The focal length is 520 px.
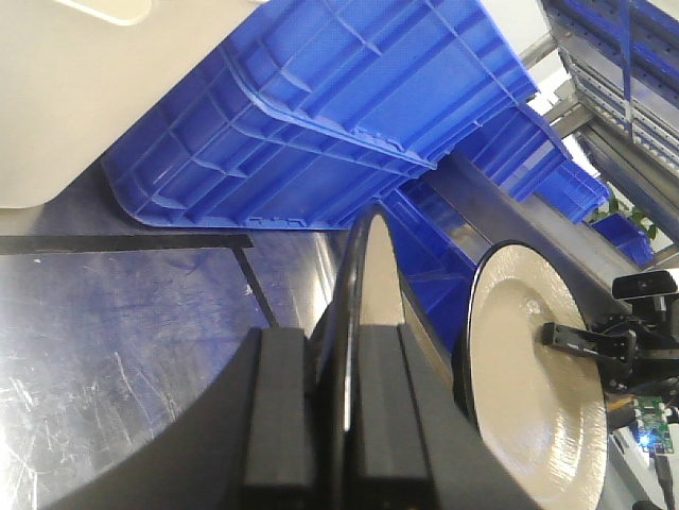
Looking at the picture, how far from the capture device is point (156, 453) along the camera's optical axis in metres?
0.072

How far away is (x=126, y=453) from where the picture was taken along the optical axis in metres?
0.335

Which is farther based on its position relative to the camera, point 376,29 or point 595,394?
point 595,394

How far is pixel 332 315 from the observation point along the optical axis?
0.374 ft

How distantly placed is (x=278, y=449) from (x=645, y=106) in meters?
1.295

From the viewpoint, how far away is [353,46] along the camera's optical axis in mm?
391

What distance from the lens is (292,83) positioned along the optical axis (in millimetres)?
385

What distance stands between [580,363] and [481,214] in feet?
1.081

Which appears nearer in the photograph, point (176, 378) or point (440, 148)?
point (176, 378)

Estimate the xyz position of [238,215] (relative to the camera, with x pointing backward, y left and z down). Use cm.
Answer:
(-55.3, 9.5, -1.8)

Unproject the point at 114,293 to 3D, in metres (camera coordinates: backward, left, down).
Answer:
(-0.399, 0.163, 0.047)

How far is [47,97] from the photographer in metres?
0.282

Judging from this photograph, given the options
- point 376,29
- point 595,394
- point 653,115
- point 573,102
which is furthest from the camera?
point 573,102

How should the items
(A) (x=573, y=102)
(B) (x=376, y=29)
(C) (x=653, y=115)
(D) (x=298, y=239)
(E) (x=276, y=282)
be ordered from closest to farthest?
(B) (x=376, y=29), (E) (x=276, y=282), (D) (x=298, y=239), (C) (x=653, y=115), (A) (x=573, y=102)

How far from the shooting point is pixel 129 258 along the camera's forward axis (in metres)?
0.432

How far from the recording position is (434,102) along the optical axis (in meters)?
0.552

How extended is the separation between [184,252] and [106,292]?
101 millimetres

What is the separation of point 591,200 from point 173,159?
123.2 centimetres

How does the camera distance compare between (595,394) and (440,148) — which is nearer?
(595,394)

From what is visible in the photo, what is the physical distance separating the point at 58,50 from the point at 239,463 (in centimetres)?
25.1

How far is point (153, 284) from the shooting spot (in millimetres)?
435

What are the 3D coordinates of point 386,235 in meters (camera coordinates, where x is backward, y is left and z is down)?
(-0.175, -0.020, 0.001)

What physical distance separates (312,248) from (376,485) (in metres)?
0.608
